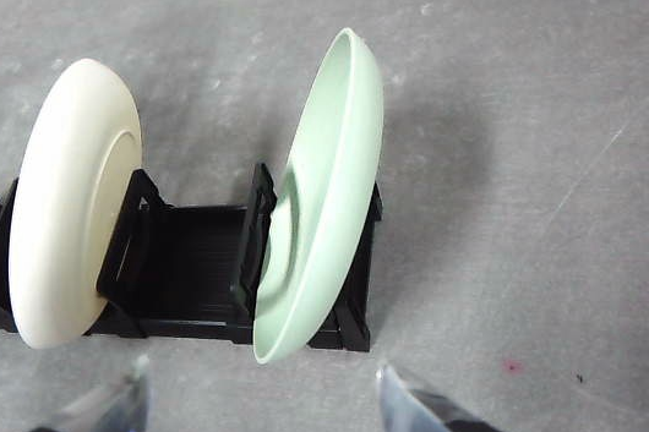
### Aligning with the plate seen at <83, 149>. Lateral correction? Vertical correction? No need to be exact. Don't use digits.
Left ten centimetres; up two centimetres.

### Along the gripper's pointing direction, how far is the fingertip plane from the plate seen at <83, 149>? No need to be exact. Don't use digits.
Twenty-one centimetres.

